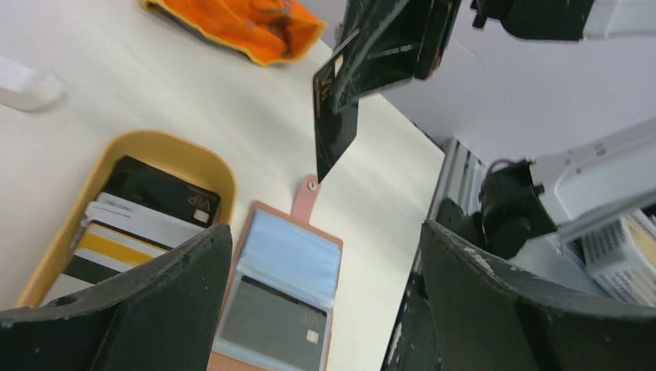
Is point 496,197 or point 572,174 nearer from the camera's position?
point 572,174

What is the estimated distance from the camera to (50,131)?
286 mm

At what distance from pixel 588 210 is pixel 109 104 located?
47.9 centimetres

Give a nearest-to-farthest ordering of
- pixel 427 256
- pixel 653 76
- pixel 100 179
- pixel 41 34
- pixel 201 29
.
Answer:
pixel 427 256
pixel 100 179
pixel 41 34
pixel 201 29
pixel 653 76

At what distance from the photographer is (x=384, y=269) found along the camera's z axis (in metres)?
0.410

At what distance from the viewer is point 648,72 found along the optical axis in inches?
21.77

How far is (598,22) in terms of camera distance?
263 mm

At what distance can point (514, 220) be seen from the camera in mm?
390

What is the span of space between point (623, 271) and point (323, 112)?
73.5 cm

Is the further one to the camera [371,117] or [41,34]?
[371,117]

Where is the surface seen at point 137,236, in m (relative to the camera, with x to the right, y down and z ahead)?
(-0.137, 0.037, 0.261)

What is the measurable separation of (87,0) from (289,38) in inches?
9.92

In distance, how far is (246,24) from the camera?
0.476 meters

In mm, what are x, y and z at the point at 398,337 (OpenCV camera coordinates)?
(71, 154, 368)

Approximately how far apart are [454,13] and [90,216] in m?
0.276

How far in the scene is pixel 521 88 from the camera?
0.634 metres

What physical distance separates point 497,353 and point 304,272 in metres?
0.267

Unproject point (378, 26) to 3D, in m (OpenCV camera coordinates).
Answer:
(0.027, -0.087, 0.198)

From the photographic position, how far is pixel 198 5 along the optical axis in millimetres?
447

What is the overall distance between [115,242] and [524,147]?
2.266ft

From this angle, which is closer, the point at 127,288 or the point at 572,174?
the point at 127,288

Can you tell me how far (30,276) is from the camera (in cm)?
22.9

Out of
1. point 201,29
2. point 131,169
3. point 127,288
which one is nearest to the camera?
point 127,288
